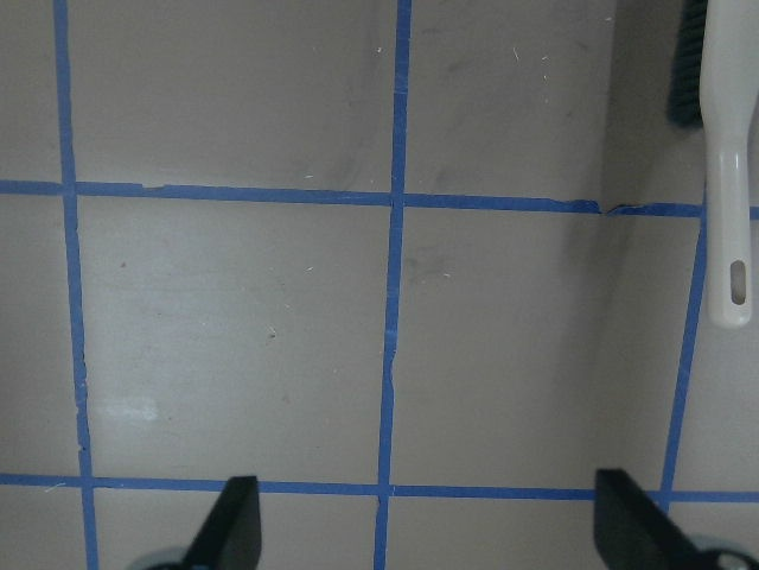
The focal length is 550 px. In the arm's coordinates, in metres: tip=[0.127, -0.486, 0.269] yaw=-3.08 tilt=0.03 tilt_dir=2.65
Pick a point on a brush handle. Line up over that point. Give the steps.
Brush handle: pixel (728, 89)
Spot straight below the gripper: (392, 319)
Error right in the picture ~ 0.214 m
Error up in the picture ~ 0.154 m
Picture right, in the arm's axes = (cos(yaw), sin(yaw)) = (cos(-3.08), sin(-3.08)) = (-0.998, -0.062)
Picture up, in the arm's axes = (-sin(yaw), cos(yaw)) = (0.062, -0.998)
Move = error right * picture right + error up * picture up = 0.214 * (-0.998, -0.062) + 0.154 * (0.062, -0.998) = (-0.204, -0.167) m
Goal = tip + move = (0.127, -0.486) + (-0.204, -0.167) = (-0.077, -0.653) m
Length of the move = sqrt((-0.204)**2 + (-0.167)**2) = 0.264 m
Lined up to begin with (within 0.02 m)? 0.264 >= 0.02, so no
